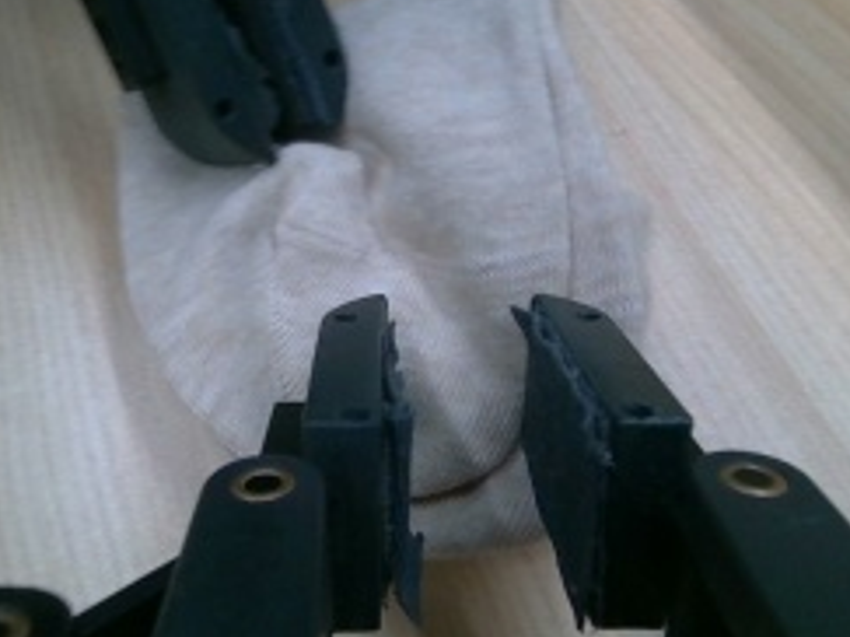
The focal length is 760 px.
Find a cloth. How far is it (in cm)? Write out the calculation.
Position in the image: (463, 211)
Edge pixels: (165, 369), (629, 192)
Span in the image = √((629 − 165)² + (369 − 192)²) = 497 px
True span ≈ 7.1 cm
Distance = focal length × true span / span in the image = 760 × 7.1 / 497 = 10.9 cm
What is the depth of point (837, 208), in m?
0.141
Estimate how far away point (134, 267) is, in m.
0.117
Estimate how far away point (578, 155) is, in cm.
10.6
